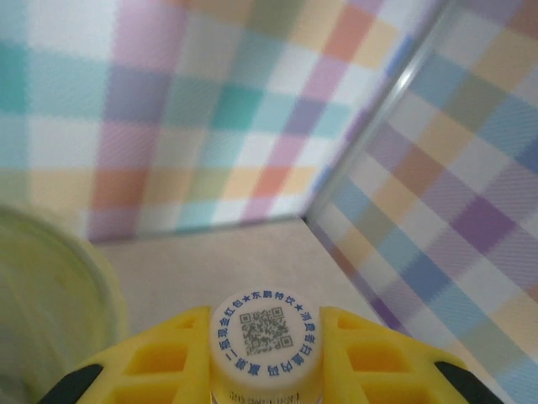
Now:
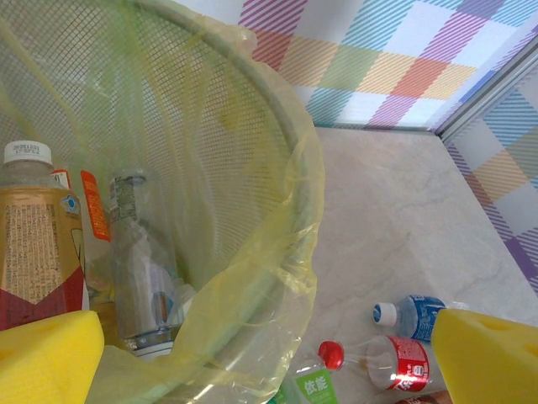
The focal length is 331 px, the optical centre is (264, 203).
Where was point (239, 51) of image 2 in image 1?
[62, 228]
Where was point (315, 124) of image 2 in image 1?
[191, 230]
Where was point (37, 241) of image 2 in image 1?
out of view
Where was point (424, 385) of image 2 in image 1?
out of view
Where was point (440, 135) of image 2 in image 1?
[306, 219]
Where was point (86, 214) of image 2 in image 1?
out of view
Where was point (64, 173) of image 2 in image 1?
out of view
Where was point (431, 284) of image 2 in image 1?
hidden
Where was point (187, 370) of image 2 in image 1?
out of view
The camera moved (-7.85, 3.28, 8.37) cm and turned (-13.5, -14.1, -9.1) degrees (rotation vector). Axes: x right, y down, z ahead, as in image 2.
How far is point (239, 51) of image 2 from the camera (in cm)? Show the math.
Match in image 1: (62, 228)
Lens distortion: small
Corrected for the turn = (62, 228) rotated by (13.5, 14.1, 9.1) degrees = (163, 127)
Disparity in x = 163 - 239 = -76 px
Pixels from centre = 163 - 264 = -101 px
Depth = (focal length * move right - pixels from centre * move ahead) / disparity = (331 * (-7.85) - (-101) * 8.37) / (-76) = (-2598.35 - (-845.37)) / (-76) = -1752.98 / (-76) = 23.1 cm
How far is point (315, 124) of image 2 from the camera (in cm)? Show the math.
Match in image 1: (191, 230)
Lens distortion: small
Corrected for the turn = (191, 230) rotated by (13.5, 14.1, 9.1) degrees = (276, 146)
Disparity in x = 276 - 315 = -39 px
Pixels from centre = 276 - 264 = 12 px
Depth = (focal length * move right - pixels from centre * move ahead) / disparity = (331 * (-7.85) - 12 * 8.37) / (-39) = (-2598.35 - 100.44) / (-39) = -2698.79 / (-39) = 69.2 cm
